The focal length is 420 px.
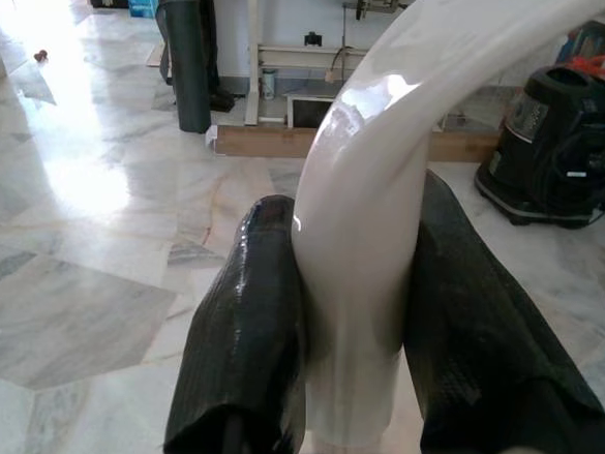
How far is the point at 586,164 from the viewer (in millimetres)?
1105

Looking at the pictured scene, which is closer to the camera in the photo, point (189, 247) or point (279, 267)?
point (279, 267)

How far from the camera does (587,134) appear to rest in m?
1.063

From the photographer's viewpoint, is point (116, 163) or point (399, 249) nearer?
point (399, 249)

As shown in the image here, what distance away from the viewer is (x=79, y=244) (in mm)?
1062

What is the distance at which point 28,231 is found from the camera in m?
1.088

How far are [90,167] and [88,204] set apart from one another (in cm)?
21.3

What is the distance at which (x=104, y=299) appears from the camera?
3.058ft

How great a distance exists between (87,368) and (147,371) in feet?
0.383

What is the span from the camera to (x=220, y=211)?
3.952ft

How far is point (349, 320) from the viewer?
0.070m

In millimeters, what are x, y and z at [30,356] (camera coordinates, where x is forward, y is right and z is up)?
(822, -535, -254)

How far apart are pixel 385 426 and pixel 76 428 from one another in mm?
801

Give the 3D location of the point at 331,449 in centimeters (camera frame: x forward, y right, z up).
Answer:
(9.7, 0.7, -5.1)

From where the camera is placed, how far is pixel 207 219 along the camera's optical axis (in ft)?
3.842

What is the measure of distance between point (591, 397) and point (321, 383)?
45mm

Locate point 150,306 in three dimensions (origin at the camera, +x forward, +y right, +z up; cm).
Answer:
(92.5, -33.6, -17.5)

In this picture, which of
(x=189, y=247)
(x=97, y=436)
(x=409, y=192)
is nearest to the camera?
(x=409, y=192)

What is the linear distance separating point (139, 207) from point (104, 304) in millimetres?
359

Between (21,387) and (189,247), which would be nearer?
(21,387)

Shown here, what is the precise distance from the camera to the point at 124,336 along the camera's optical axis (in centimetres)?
86.4

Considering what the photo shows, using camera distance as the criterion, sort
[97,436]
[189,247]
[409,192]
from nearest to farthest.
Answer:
[409,192]
[97,436]
[189,247]
